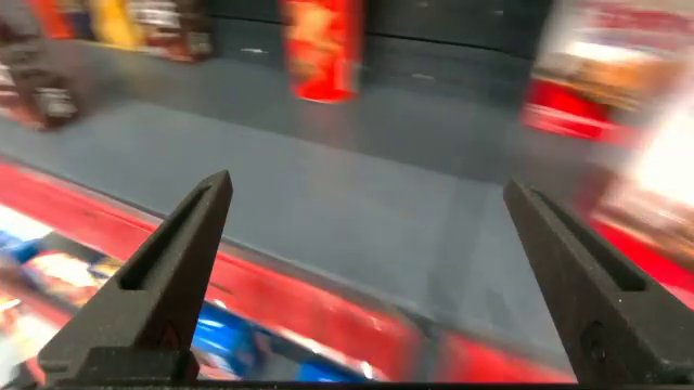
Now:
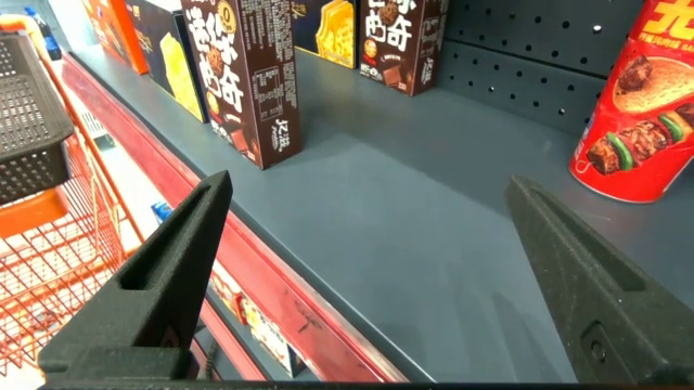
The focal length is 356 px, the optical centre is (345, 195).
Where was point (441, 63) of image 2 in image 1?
[217, 37]
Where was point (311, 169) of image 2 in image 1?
[98, 127]
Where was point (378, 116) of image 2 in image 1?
[165, 83]
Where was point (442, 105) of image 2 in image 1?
[221, 68]
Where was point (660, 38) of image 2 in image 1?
out of view
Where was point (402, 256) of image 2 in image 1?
[165, 163]
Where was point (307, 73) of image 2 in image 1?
[103, 61]
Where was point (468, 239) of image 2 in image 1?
[218, 145]
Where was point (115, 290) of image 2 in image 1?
on the gripper
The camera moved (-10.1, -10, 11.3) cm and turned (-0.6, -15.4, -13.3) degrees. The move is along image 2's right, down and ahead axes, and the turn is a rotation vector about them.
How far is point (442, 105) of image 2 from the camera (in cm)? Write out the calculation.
Same point in image 1: (221, 68)
Lens distortion: small
Corrected for the turn = (221, 68) rotated by (0.6, 15.4, 13.3) degrees = (351, 56)
Parallax in x = 351 − 442 = -91 px
Pixels from centre = 351 − 345 = 6 px
Depth = (focal length × move right − pixels from centre × move ahead) / parallax = (356 × (-10.1) − 6 × 11.3) / (-91) = (-3595.6 − 67.8) / (-91) = -3663.4 / (-91) = 40.3 cm
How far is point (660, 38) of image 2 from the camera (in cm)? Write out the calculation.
Same point in image 1: out of view, so can't triangulate
Depth ≈ 21.9 cm
